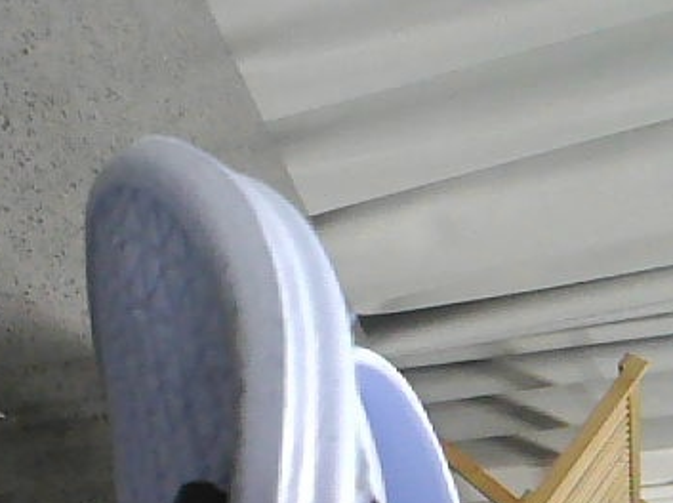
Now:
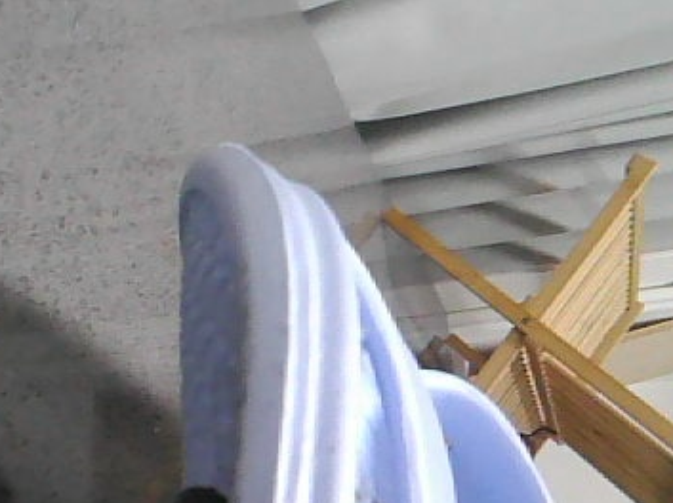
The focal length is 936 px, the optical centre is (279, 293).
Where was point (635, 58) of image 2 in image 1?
[621, 264]
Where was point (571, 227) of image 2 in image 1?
[569, 422]
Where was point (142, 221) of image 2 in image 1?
hidden
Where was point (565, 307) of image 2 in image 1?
out of view
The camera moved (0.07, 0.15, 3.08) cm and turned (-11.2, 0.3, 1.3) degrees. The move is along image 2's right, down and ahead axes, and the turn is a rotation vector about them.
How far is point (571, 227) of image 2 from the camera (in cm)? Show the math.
In image 1: (569, 422)
Lens distortion: small
Corrected for the turn = (569, 422) rotated by (11.2, -0.3, -1.3) degrees = (562, 232)
Shift in x = 562 - 571 = -9 px, too small to triangulate
Depth ≈ 119.2 cm
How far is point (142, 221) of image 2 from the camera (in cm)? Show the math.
In image 1: hidden, so can't triangulate
Depth ≈ 39.7 cm
